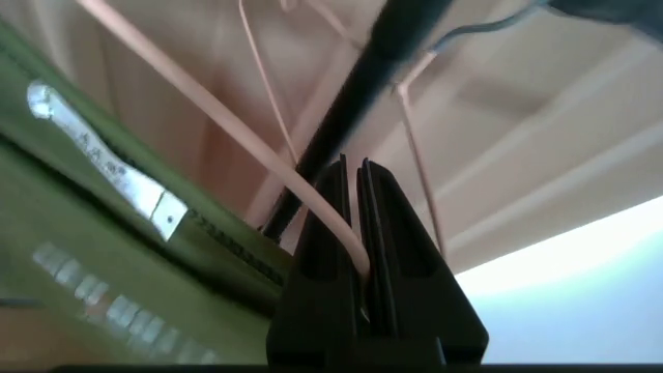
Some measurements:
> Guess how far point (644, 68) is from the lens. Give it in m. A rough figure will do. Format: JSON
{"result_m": 0.44}
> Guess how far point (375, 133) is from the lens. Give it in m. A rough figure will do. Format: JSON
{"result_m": 0.54}
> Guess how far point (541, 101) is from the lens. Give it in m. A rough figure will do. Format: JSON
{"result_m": 0.49}
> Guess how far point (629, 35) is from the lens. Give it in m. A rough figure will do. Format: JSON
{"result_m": 0.40}
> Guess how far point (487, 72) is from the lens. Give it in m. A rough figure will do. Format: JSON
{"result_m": 0.44}
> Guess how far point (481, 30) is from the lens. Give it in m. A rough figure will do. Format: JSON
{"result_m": 0.38}
